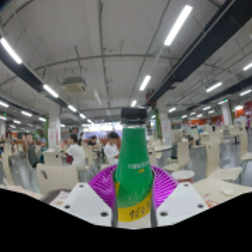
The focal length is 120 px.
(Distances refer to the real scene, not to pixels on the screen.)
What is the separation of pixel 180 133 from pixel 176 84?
2611 millimetres

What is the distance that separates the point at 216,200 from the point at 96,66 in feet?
14.19

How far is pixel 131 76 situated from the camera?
4.58 meters

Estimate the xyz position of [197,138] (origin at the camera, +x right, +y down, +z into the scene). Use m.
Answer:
(2.989, 0.579, 4.520)

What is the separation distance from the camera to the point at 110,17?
6.312 ft

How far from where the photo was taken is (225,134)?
4151mm

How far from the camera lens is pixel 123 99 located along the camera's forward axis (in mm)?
6806

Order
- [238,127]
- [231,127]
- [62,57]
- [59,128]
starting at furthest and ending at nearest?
1. [59,128]
2. [231,127]
3. [238,127]
4. [62,57]

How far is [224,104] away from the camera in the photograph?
5.52 m

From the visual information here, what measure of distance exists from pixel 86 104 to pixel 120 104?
207.5 centimetres

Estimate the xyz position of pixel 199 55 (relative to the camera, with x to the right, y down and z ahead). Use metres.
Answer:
(1.890, -1.817, 2.385)

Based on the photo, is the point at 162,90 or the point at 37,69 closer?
the point at 37,69

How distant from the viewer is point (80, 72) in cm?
388.7

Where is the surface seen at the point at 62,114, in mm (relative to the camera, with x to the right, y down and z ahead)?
(-3925, -631, 6859)

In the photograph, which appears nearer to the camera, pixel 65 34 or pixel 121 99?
pixel 65 34

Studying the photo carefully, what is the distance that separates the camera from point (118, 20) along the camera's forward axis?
2030 mm

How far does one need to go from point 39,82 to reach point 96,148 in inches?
118.15

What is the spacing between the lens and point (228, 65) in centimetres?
315.4

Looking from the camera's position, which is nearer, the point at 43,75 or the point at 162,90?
the point at 43,75

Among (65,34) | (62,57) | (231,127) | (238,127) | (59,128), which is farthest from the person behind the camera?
(59,128)

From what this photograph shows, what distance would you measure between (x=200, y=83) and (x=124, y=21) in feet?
15.16

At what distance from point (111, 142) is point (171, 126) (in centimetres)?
501.6

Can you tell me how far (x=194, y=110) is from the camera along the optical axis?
6.80 m
